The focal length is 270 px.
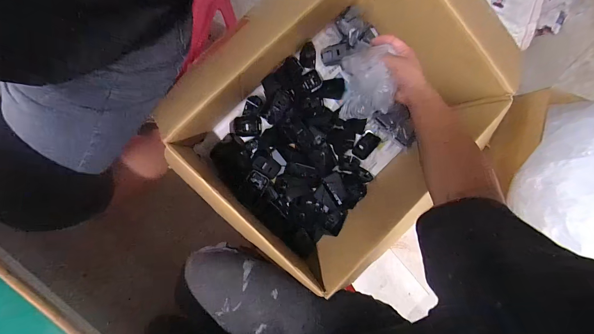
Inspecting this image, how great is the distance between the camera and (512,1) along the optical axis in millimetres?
742

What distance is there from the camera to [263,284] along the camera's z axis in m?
0.493

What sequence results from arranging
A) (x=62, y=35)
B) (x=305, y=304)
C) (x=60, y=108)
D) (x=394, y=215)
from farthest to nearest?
1. (x=394, y=215)
2. (x=305, y=304)
3. (x=60, y=108)
4. (x=62, y=35)

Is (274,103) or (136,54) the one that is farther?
(274,103)

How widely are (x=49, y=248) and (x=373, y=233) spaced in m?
0.951

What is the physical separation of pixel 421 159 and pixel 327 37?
0.401 metres

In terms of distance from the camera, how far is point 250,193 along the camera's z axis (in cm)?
61.4

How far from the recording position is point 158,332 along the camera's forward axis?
0.995 metres

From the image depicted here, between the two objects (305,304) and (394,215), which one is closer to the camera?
(305,304)

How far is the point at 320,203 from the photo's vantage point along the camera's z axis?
632mm

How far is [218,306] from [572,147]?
0.701m

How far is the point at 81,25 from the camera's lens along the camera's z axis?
32.6 centimetres

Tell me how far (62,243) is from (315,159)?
0.850 meters

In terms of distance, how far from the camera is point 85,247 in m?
0.904

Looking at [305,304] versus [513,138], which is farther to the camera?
[513,138]

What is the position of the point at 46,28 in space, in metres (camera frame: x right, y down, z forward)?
(-0.274, -0.152, 0.300)

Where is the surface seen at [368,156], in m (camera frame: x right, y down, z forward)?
(0.185, -0.026, 0.708)

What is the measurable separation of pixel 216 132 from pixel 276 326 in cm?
40.9

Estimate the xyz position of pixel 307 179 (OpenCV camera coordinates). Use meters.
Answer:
(0.023, 0.029, 0.625)

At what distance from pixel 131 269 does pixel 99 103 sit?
0.801 metres

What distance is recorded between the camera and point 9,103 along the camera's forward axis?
0.394 m

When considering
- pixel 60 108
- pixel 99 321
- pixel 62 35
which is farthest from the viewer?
pixel 99 321

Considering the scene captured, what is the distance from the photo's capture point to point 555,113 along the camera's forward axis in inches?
25.55
